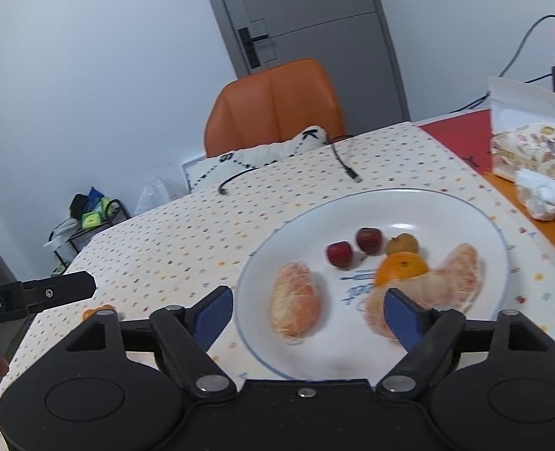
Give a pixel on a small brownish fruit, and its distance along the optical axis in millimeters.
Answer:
[402,244], 239 millimeters

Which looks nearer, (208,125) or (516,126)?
(516,126)

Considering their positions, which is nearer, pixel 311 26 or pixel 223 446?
pixel 223 446

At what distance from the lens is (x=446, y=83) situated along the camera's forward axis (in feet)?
3.706

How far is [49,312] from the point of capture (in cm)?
42.1

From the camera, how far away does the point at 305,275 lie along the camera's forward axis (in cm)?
25.3

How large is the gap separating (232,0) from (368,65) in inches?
33.26

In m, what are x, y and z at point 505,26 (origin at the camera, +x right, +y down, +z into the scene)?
(0.652, -0.586, 0.610)

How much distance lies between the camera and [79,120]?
1.657 meters

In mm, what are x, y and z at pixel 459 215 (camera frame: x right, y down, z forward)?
(151, -7, 234)

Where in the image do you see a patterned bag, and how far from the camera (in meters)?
(553, 156), 0.219 meters

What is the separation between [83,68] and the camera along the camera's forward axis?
150.1 cm

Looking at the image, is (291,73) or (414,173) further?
(291,73)

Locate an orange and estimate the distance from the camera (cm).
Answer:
(402,267), 20.3 cm

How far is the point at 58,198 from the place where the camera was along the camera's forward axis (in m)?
1.902

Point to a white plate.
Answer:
(447, 207)

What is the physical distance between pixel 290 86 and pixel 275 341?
852mm

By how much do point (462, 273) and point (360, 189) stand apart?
0.749 ft

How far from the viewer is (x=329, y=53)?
1.547m

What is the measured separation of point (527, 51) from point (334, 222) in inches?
32.64

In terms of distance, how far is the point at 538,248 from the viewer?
196 millimetres
